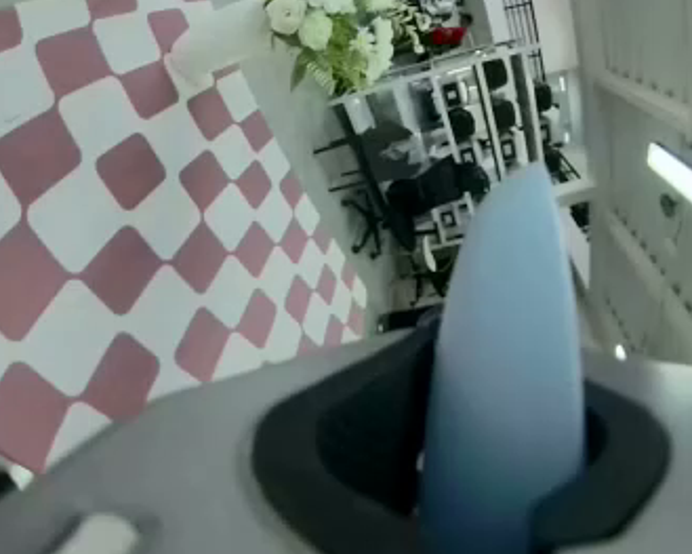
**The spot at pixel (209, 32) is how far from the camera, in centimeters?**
Approximately 34cm

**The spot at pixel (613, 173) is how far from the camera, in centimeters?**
Approximately 282cm

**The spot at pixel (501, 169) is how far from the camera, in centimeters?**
Approximately 275cm

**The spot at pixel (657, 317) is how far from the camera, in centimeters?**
Approximately 264cm

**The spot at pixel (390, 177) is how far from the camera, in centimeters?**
Approximately 214cm

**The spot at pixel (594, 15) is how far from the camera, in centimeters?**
Approximately 174cm

